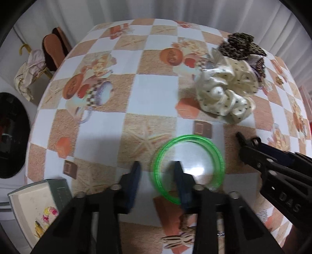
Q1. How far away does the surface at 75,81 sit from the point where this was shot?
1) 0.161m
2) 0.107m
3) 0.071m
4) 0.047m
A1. 1)

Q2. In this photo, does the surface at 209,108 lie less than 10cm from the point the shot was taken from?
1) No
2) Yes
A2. 1)

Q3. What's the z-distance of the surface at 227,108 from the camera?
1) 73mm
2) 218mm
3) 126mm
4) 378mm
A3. 3)

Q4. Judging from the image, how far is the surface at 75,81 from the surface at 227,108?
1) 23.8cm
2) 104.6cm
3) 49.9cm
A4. 1)

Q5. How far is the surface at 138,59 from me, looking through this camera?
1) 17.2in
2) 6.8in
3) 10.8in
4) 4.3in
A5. 2)

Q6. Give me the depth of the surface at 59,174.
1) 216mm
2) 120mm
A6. 2)

